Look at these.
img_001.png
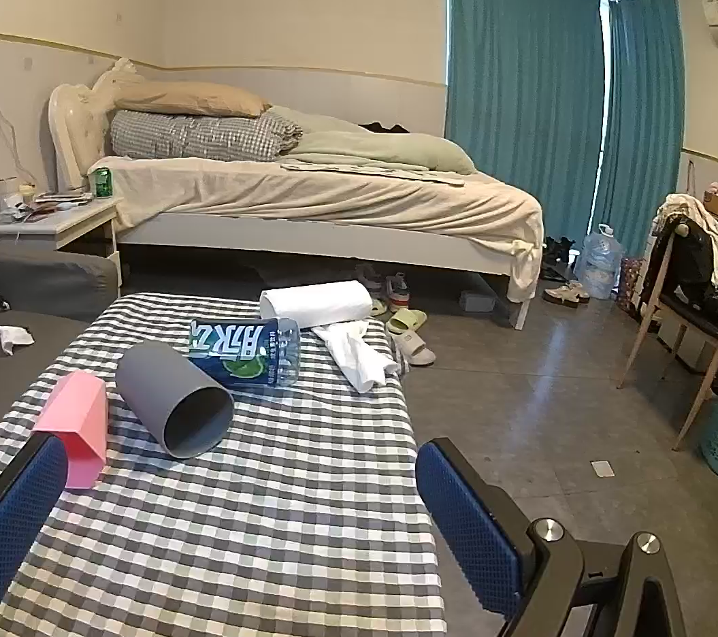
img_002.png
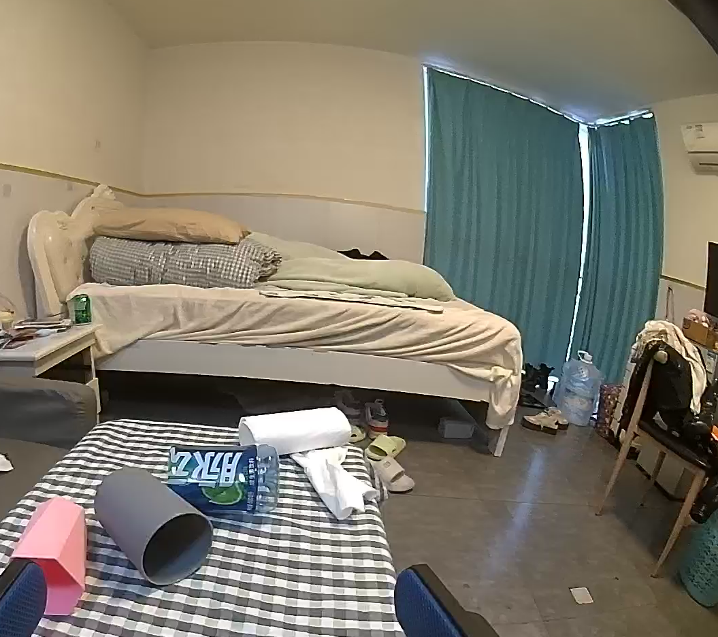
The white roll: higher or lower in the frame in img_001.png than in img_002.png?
higher
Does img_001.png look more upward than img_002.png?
no
